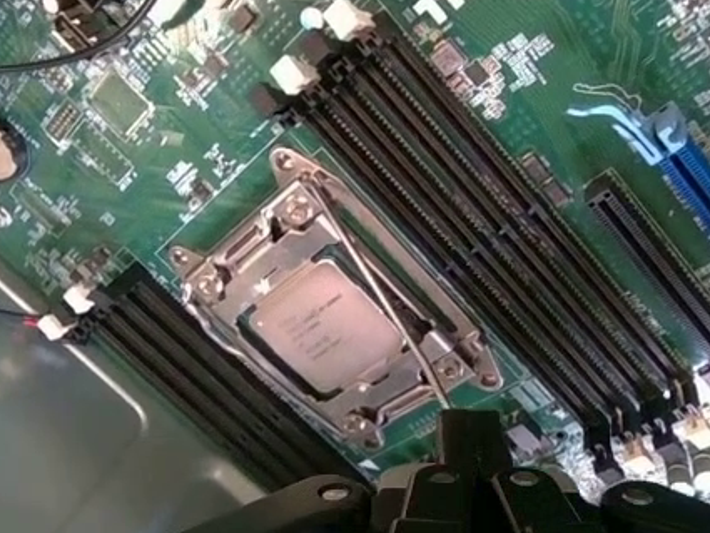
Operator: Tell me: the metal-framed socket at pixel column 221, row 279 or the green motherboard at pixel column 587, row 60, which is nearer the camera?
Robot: green motherboard
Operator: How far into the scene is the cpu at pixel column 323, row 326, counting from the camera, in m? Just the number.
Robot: 0.215
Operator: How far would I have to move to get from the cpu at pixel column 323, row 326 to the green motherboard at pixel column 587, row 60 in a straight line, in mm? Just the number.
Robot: 113
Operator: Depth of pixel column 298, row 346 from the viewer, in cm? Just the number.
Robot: 22.4
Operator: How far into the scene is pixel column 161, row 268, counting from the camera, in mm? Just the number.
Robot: 237
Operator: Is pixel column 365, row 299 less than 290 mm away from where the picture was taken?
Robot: Yes.
